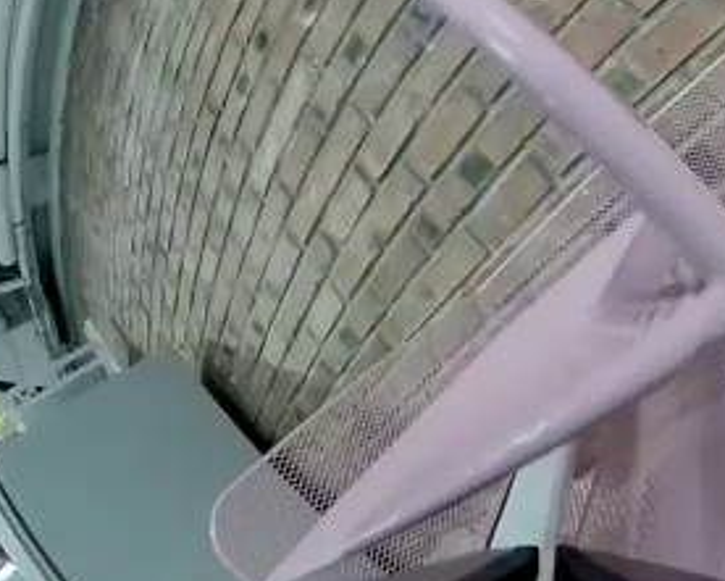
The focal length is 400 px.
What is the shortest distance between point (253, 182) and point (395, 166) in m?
0.300

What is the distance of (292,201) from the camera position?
67.2cm

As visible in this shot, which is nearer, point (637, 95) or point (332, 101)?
point (637, 95)

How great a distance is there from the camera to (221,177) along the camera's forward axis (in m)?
0.782

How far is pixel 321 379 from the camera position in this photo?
0.781m

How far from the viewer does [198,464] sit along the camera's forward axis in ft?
2.812

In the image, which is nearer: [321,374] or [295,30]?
[295,30]

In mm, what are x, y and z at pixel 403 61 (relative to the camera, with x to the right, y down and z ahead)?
(31, -278, 478)

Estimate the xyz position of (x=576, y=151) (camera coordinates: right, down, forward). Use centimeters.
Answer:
(20.9, -15.5, 37.0)

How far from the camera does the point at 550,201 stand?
15.83 inches

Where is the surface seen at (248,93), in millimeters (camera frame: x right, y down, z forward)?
(-200, -314, 675)

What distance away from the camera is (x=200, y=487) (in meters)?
0.824

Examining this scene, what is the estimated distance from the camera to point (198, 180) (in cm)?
83.8

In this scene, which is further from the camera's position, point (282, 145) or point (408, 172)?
point (282, 145)

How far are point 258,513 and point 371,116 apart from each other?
476mm

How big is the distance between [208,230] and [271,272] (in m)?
0.199

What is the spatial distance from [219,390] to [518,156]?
965 millimetres

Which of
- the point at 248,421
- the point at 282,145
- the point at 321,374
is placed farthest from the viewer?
the point at 248,421

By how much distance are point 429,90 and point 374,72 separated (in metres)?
0.087

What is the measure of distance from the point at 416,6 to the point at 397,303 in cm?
38.6

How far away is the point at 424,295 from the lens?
1.832 feet

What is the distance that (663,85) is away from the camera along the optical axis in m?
0.293

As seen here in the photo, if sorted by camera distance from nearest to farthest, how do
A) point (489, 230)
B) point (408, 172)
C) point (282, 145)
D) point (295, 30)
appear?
1. point (489, 230)
2. point (408, 172)
3. point (295, 30)
4. point (282, 145)
